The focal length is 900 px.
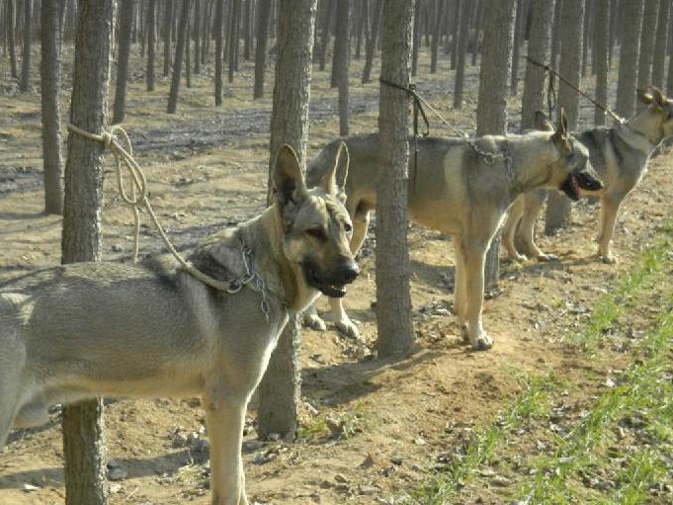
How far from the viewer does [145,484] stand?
21.1 feet

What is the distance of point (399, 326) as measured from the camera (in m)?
8.91

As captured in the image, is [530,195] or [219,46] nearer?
[530,195]

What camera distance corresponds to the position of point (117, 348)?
15.4 ft

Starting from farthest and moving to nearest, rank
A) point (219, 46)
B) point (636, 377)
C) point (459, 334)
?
point (219, 46) → point (459, 334) → point (636, 377)

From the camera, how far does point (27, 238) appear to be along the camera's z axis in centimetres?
1326

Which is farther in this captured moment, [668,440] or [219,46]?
[219,46]

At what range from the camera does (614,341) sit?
383 inches

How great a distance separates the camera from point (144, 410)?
752cm

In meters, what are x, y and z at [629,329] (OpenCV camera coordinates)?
(3.31, 0.87, 10.22)

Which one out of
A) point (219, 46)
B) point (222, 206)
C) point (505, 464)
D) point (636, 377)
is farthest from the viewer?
point (219, 46)

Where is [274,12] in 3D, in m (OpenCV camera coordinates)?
(-3.84, -14.82, 55.42)

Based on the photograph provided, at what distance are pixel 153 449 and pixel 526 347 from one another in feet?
13.8

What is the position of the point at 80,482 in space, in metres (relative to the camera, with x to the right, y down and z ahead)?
(-1.46, 1.32, 5.12)

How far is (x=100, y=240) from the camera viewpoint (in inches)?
208

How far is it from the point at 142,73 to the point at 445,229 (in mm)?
32959

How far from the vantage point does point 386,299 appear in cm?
884

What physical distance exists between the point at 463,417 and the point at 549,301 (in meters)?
4.02

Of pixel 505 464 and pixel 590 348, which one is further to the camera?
pixel 590 348

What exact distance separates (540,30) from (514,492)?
345 inches

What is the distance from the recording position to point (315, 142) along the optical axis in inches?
956

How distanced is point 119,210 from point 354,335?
6865mm

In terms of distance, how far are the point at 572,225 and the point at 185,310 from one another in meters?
12.4
